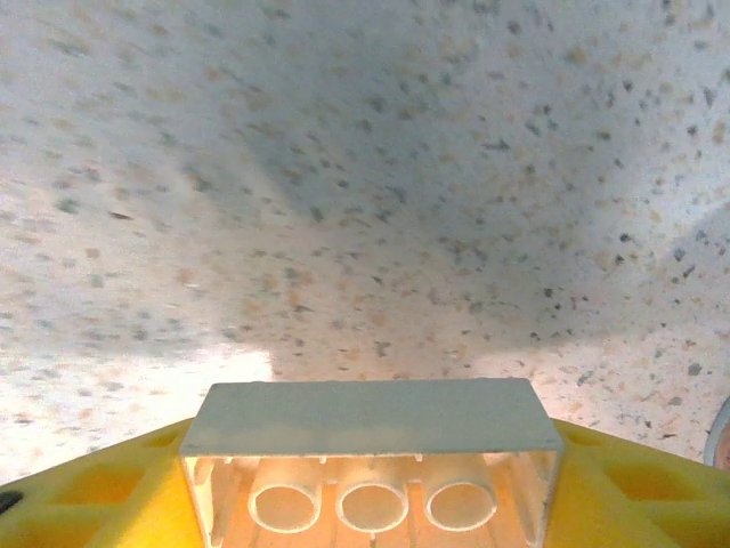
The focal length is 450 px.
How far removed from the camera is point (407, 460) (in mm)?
79

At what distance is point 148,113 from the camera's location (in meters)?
0.093

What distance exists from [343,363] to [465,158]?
0.058 m

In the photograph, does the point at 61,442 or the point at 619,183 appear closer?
the point at 619,183

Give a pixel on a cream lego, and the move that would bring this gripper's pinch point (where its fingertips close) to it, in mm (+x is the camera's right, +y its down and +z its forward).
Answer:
(365, 418), offset (-2, -9, -12)

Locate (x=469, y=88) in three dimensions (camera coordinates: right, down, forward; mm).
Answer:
(21, -39, 91)

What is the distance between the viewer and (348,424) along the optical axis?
79 millimetres

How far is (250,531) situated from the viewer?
8.4 cm

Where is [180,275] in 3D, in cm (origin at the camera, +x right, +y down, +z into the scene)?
(-4.4, -0.1, 10.6)

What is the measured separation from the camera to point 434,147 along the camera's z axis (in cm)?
9.6

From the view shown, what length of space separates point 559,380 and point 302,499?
2.88 inches

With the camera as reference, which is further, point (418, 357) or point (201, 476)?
point (418, 357)

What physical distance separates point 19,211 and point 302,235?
0.065 metres

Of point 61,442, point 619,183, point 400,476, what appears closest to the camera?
point 400,476

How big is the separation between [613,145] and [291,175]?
70 mm

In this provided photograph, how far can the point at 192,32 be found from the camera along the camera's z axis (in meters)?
0.088

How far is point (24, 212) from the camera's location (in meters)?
0.101

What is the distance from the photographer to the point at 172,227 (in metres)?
0.102
